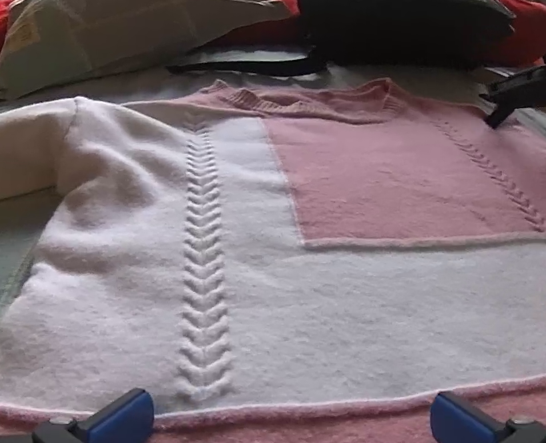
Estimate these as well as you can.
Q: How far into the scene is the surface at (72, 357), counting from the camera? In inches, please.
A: about 6.2in
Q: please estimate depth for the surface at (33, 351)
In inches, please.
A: about 6.2in
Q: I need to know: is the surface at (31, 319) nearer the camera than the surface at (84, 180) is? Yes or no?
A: yes
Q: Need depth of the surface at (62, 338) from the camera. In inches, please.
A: about 6.5in
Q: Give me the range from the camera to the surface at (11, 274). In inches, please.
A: about 8.2in
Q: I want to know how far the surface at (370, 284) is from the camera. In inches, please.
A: about 8.1in
